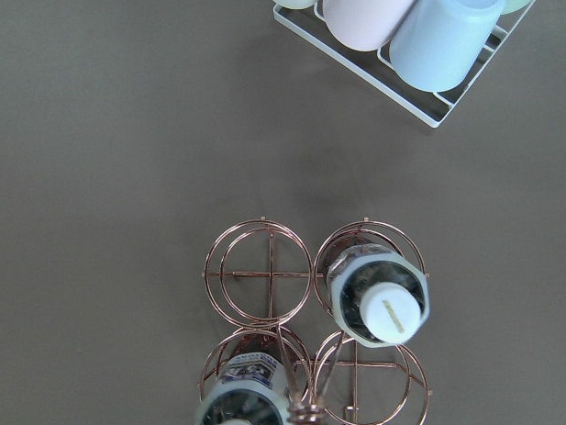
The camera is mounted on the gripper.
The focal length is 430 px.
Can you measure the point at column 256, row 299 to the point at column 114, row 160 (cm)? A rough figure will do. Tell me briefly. I'd say 22 cm.
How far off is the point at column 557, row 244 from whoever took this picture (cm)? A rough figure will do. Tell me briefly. Estimated at 43 cm.
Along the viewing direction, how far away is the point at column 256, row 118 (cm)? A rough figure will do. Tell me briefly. The depth is 47 cm.
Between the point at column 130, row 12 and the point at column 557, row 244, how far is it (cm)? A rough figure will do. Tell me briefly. My estimate is 54 cm.
